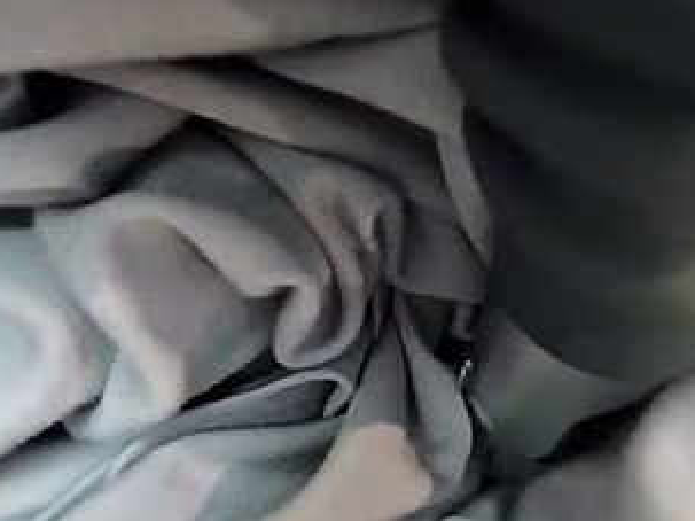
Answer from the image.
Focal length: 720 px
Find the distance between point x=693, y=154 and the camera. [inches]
2.3 in.

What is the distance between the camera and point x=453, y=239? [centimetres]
8.2 cm.

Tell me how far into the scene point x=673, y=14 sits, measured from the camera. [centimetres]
5.2 cm.

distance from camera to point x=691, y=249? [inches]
2.6 in.

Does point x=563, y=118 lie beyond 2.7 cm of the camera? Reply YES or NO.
YES.

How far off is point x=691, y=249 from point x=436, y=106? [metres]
0.028 m.

